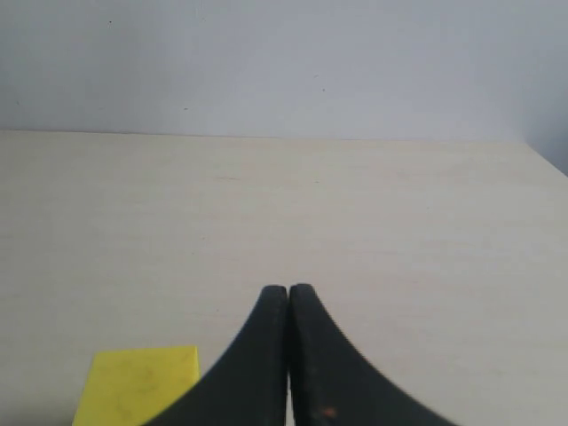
which one closer to camera, the pale wall located at (285, 62) or the yellow cube located at (138, 387)?
Answer:
The yellow cube.
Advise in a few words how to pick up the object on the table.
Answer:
Grip it gently by opposite sides.
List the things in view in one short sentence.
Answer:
There is a yellow block, a pale wooden surface, a light grey wall and the dark tips of a gripper.
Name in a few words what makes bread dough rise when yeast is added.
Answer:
Carbon dioxide gas from the yeast.
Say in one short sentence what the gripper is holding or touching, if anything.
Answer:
The gripper doesn't appear to be holding anything.
